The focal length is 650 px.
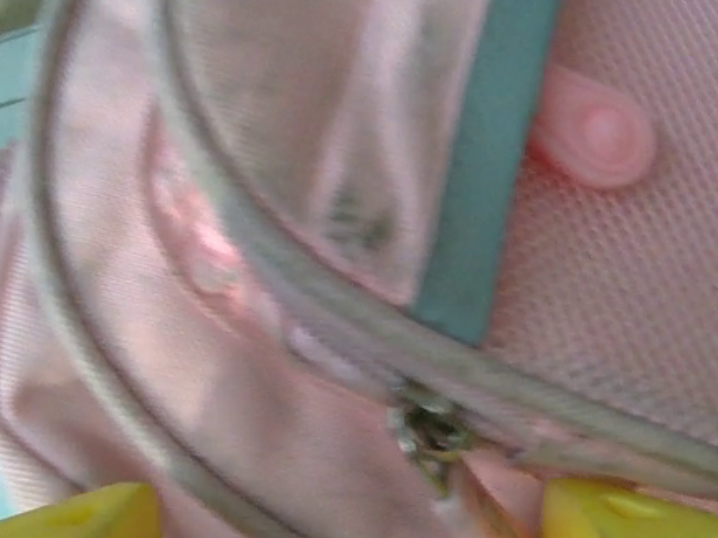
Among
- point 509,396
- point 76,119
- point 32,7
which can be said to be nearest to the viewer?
point 509,396

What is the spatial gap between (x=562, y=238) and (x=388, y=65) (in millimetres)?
33

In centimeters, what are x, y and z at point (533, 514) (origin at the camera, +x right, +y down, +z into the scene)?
(2.5, 3.5, 9.4)

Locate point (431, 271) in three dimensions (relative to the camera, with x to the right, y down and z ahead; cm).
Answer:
(0.9, 0.0, 8.1)

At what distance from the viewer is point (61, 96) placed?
10.9cm

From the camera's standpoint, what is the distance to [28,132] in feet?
0.35

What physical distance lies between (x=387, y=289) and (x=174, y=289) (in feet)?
0.12

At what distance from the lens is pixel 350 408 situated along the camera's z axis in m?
0.10

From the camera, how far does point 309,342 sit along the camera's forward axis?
93 millimetres

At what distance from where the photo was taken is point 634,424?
0.08 meters

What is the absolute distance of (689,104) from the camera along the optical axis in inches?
3.79

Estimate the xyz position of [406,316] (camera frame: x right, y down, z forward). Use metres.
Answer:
(0.006, 0.006, 0.080)

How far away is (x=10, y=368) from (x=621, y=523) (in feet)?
0.33

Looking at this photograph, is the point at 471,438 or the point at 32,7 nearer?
the point at 471,438

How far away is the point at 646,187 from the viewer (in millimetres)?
91

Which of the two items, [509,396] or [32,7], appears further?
[32,7]

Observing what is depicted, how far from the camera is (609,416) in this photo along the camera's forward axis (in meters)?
0.08

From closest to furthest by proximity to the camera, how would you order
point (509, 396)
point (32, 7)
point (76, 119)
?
point (509, 396) < point (76, 119) < point (32, 7)

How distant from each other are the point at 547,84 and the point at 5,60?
468 millimetres

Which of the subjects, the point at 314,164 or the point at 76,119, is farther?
the point at 76,119

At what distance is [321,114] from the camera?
8.6 cm

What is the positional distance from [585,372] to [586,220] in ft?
0.07
